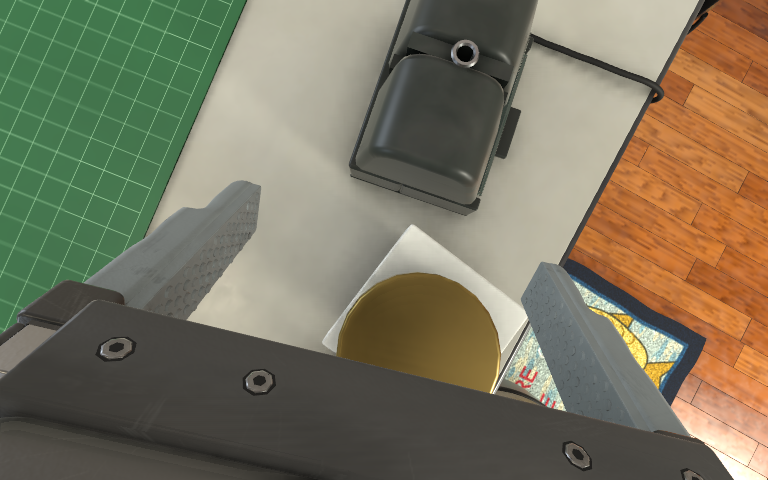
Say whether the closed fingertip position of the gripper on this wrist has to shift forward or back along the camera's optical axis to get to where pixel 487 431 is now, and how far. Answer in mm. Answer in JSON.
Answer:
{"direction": "back", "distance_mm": 93}

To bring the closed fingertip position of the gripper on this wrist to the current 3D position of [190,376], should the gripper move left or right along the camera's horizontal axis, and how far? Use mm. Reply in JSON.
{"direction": "left", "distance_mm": 33}

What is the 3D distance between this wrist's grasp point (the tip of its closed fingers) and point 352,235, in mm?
238

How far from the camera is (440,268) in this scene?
0.878 ft

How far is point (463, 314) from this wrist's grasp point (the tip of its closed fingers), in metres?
0.091

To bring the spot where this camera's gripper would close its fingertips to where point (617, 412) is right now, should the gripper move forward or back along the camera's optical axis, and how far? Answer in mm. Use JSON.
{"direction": "back", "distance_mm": 59}

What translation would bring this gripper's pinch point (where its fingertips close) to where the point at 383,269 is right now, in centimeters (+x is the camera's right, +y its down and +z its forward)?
(-0.6, 1.8, 11.4)

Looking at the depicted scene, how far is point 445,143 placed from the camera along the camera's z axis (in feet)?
0.866

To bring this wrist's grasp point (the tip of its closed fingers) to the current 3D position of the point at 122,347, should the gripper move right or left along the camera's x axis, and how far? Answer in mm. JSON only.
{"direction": "left", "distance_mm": 43}

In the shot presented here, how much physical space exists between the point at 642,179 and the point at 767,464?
3.153 feet

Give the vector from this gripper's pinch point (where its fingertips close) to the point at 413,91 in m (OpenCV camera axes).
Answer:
(0.015, -0.105, 0.114)

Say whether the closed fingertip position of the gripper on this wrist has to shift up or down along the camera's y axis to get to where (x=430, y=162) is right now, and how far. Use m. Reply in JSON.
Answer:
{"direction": "up", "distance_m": 0.055}

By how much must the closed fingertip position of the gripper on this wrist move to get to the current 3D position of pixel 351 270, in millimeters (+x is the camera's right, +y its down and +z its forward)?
(-38, 28, 233)

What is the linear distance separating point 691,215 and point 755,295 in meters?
0.321

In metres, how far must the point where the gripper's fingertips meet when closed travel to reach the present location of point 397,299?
0.077

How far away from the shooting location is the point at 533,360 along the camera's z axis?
1190 mm

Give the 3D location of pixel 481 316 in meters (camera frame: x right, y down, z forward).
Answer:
(0.056, 0.044, 0.223)

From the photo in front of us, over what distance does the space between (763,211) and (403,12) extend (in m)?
1.491

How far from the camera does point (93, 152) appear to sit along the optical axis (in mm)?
383

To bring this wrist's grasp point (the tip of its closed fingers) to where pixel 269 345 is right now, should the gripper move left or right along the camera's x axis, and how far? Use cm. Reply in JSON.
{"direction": "left", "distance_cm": 2.4}
